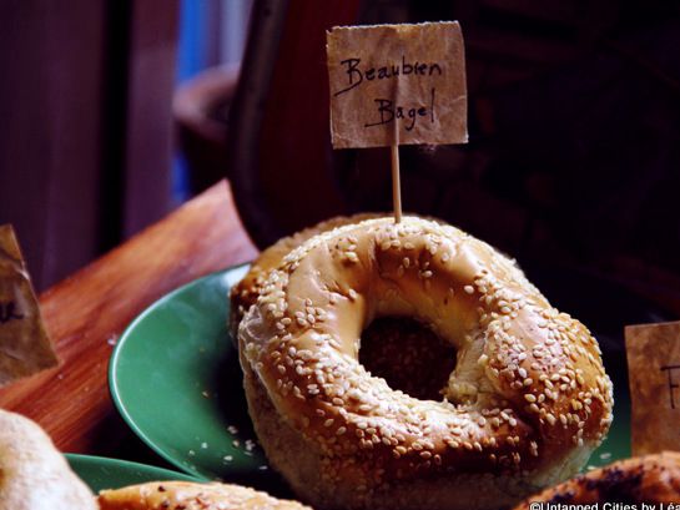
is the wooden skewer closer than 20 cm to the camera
no

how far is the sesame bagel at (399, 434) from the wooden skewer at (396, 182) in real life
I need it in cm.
8.1 cm

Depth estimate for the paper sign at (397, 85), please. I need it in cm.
38.9 cm

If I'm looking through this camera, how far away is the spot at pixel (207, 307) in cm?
46.2 cm

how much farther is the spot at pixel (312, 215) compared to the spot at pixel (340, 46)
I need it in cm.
11.4 cm

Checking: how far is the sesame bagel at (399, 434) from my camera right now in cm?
36.2 cm

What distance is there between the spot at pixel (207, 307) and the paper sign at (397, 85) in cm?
11.7 cm

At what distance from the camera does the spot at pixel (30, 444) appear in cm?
29.1 cm

